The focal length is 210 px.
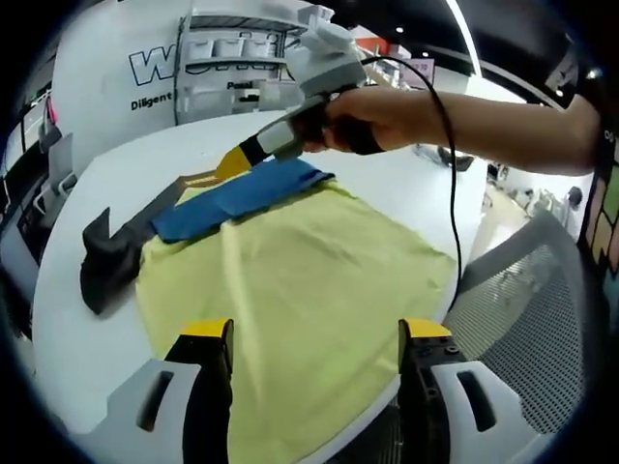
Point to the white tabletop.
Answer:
[116,184]

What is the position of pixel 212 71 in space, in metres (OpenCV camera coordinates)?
(-1.285, -2.005, 1.736)

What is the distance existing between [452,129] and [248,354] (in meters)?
0.249

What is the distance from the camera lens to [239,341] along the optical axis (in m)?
0.144

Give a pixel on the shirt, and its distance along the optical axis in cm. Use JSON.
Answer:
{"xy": [300, 280], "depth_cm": 20.3}

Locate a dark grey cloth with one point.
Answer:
[111,256]

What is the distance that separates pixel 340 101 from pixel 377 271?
0.182 meters

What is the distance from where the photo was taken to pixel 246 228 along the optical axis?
0.248 m

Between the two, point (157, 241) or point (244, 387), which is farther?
point (157, 241)

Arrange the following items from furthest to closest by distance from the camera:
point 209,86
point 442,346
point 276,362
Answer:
point 209,86 > point 276,362 > point 442,346

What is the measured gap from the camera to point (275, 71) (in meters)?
2.312

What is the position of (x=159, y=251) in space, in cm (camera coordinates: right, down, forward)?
(-17.9, 2.4, 18.6)

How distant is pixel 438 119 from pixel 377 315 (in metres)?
0.187

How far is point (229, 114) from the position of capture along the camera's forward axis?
1621 millimetres

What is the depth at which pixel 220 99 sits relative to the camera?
1.507m

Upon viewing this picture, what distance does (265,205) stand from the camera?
0.940 feet

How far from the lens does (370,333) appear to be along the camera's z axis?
166 millimetres

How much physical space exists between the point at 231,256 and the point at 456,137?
25.0 cm

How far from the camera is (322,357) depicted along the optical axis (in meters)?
0.145

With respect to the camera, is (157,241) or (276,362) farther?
(157,241)
